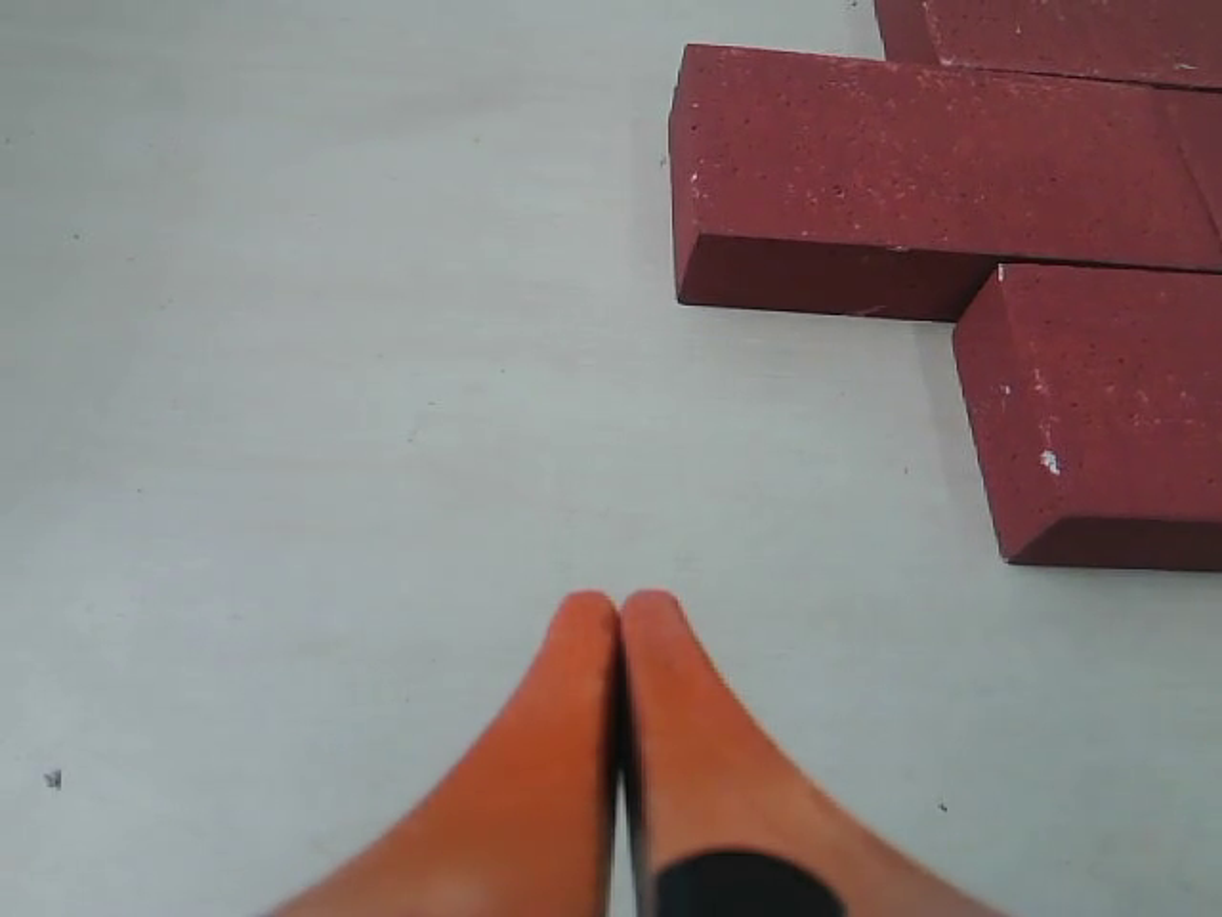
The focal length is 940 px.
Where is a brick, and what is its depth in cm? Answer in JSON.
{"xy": [1089, 367], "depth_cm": 37.8}
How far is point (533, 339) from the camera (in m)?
0.41
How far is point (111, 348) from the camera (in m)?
0.39
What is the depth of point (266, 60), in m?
0.48
